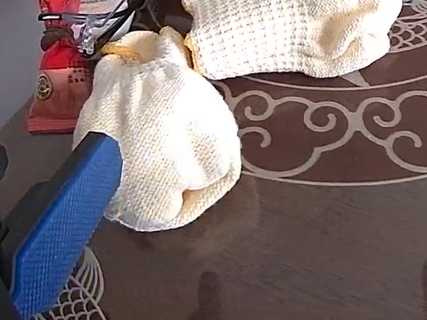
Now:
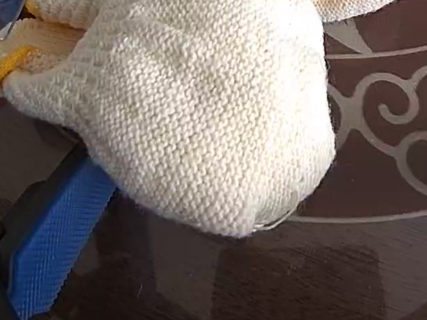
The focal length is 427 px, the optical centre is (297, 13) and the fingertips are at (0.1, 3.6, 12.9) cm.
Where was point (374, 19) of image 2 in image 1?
[371, 67]
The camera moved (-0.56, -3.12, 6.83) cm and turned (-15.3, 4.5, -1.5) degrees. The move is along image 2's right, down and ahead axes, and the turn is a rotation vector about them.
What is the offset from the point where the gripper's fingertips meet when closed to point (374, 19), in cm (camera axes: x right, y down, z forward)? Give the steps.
Same point in image 1: (371, 67)
Lens distortion: small
Corrected for the turn = (371, 67) rotated by (15.3, -4.5, 1.5) degrees = (337, -46)
Parallax in y = -46 - 19 = -65 px
Pixels from centre = -46 - 13 = -59 px
Depth = (focal length * move down - pixels from centre * move ahead) / parallax = (427 * (-3.12) - (-59) * 6.83) / (-65) = (-1332.24 - (-402.97)) / (-65) = -929.27 / (-65) = 14.3 cm
Right of the camera = (x - centre x) * depth / focal length = (374 - 297) * 14.3 / 427 = 2.6 cm
Down from the camera = (y - centre y) * depth / focal length = (19 - 13) * 14.3 / 427 = 0.2 cm
From the fingertips = (right, down, depth) - fingertips = (2.6, 0.2, 14.3) - (0.1, 3.6, 12.9) = (2.5, -3.4, 1.4) cm
Between the fingers? no
